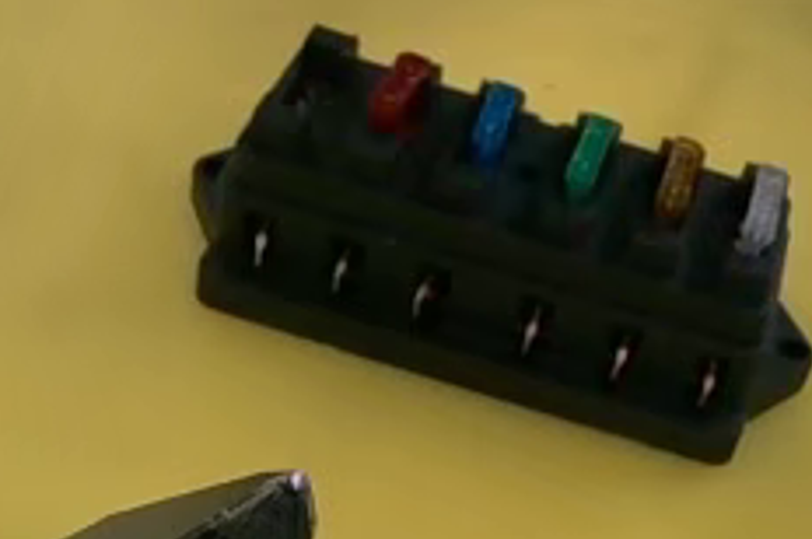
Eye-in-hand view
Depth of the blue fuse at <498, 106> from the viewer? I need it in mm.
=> Approximately 235 mm.
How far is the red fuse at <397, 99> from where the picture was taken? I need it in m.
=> The camera is 0.229 m from the red fuse at <397, 99>.
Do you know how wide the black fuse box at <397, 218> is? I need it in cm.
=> Probably around 4.9 cm.
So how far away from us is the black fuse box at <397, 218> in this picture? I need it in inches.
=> Its depth is about 8.9 in.
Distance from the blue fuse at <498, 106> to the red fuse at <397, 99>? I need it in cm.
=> Around 1.7 cm, point to point.
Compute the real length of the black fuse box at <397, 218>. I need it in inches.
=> Probably 4.2 in.
